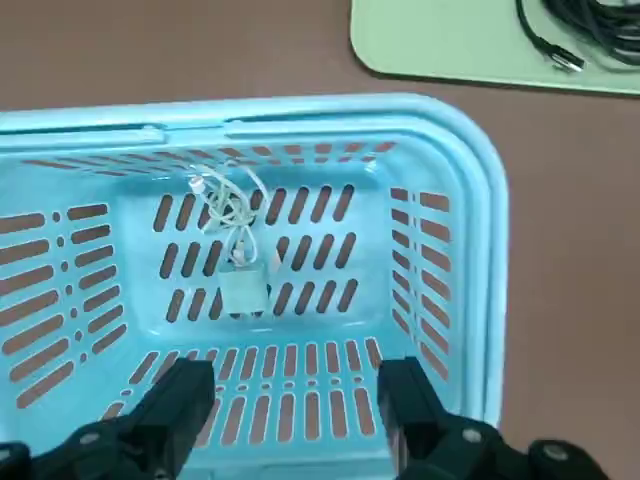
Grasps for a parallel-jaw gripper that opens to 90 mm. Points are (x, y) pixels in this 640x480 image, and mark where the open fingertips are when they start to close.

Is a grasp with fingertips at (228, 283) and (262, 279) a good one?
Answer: No

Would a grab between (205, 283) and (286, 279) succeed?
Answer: Yes

